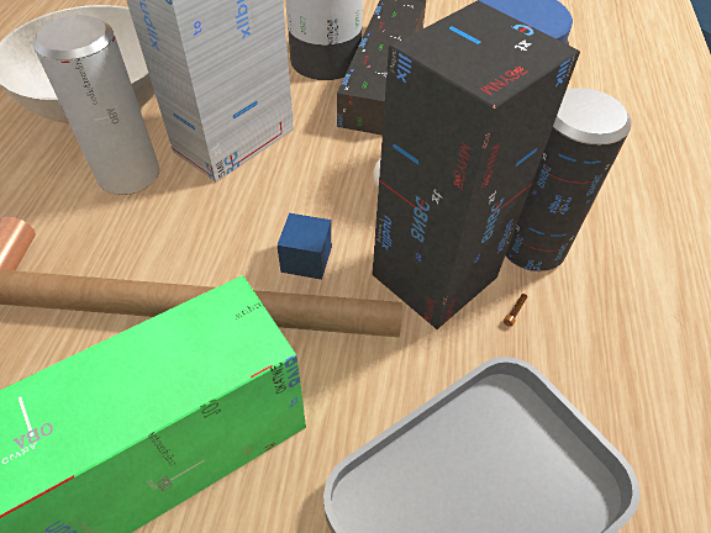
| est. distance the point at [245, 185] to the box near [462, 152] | 256 mm |
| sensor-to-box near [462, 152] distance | 287 mm |
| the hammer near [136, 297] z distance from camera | 391 mm |
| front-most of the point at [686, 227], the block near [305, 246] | The block near [305, 246] |
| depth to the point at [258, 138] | 507 mm |
